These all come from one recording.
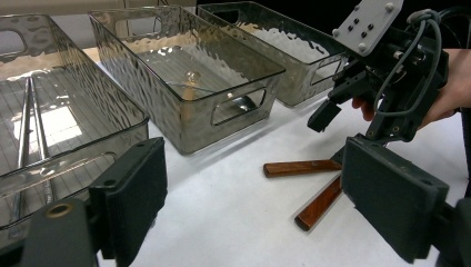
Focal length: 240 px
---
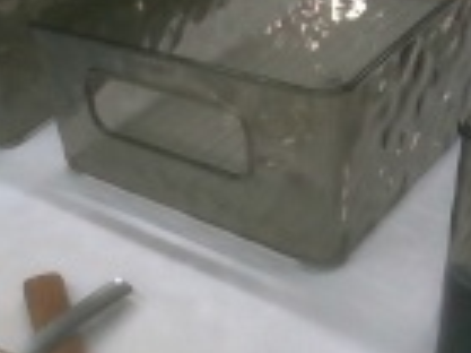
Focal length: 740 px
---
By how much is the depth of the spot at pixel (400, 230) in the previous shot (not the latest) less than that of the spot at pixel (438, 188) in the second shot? 10.2 inches
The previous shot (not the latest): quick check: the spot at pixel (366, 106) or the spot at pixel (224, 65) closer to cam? The spot at pixel (366, 106)
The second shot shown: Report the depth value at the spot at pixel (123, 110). 12.1 inches
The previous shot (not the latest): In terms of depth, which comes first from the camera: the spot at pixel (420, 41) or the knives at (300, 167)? The spot at pixel (420, 41)
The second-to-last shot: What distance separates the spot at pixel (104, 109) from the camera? 11.3 inches
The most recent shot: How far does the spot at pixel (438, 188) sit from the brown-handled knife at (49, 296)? 6.6 inches
